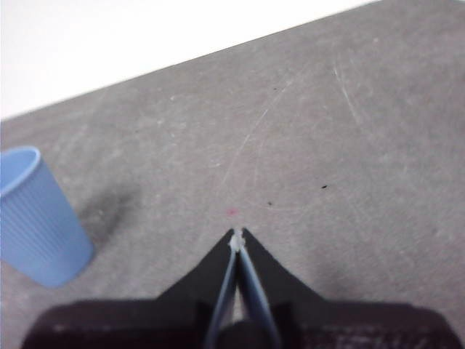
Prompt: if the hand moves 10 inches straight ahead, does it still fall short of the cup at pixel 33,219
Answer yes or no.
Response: no

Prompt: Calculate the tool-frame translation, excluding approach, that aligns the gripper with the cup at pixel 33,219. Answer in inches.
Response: 6.2 inches left, then 2.0 inches down

